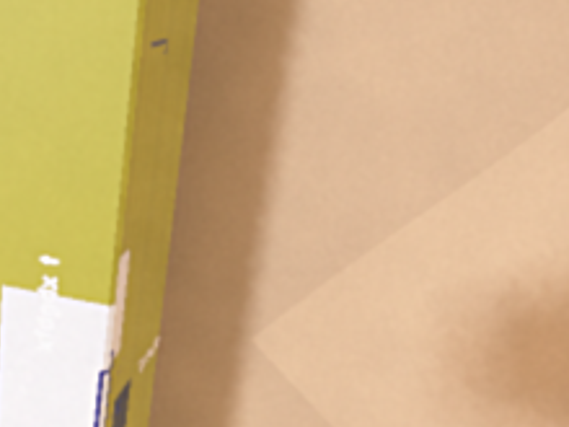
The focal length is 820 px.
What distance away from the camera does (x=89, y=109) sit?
122mm

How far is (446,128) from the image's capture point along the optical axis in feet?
0.48

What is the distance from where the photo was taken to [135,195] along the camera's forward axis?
0.429 ft

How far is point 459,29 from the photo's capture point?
0.14 meters

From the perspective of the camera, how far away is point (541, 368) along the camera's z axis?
0.516 feet

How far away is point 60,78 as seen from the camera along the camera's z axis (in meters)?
0.12
